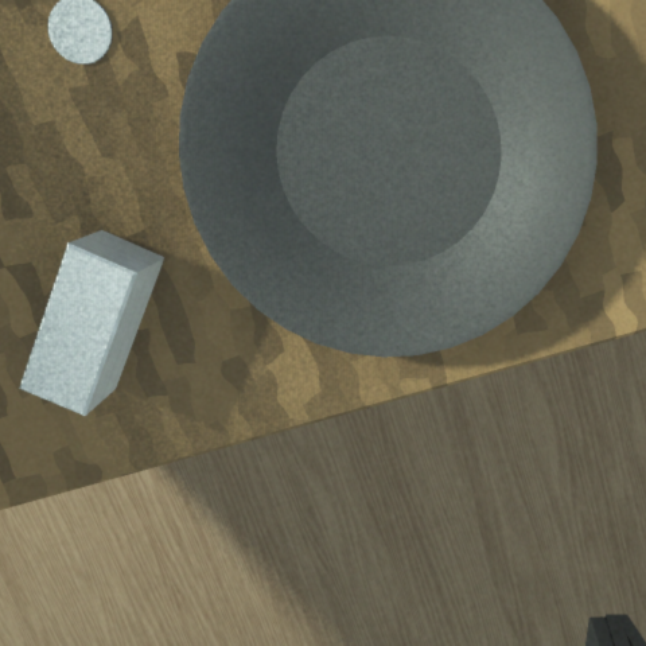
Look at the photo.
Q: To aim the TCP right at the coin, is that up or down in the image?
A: up
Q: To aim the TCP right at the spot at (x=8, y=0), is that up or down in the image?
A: up
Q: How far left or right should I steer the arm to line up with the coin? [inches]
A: left: 4in
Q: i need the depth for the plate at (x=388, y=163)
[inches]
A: 13in
